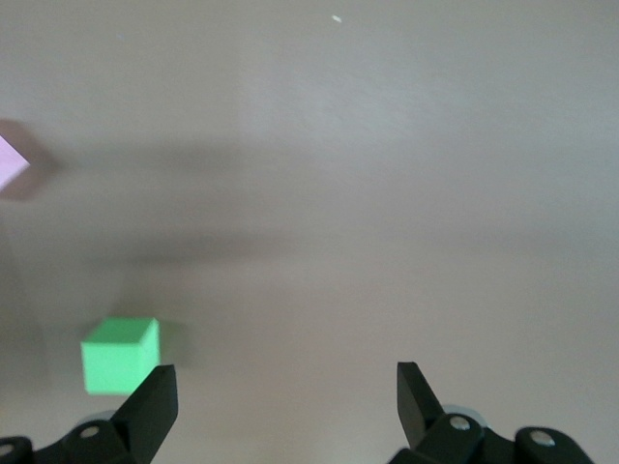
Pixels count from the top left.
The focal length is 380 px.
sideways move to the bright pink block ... Left 11.4in
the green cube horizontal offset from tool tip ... Left 7.5in
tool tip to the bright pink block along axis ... 9.0in
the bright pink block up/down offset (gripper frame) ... Up 4.1in
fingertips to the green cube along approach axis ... 8.8in
